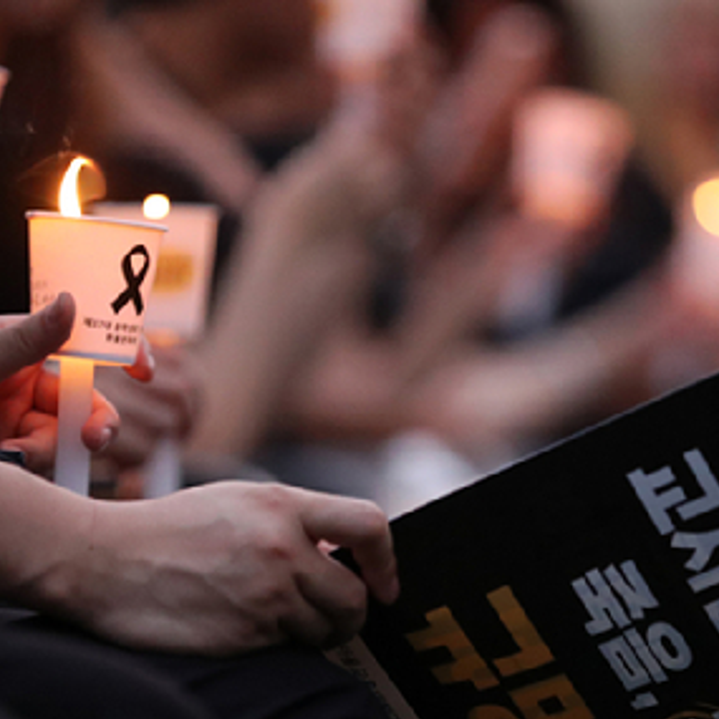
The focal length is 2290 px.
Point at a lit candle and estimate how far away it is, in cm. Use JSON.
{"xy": [99, 301], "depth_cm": 116.4}
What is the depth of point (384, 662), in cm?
113.3
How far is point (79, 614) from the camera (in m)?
1.044
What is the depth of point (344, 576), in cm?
107.2
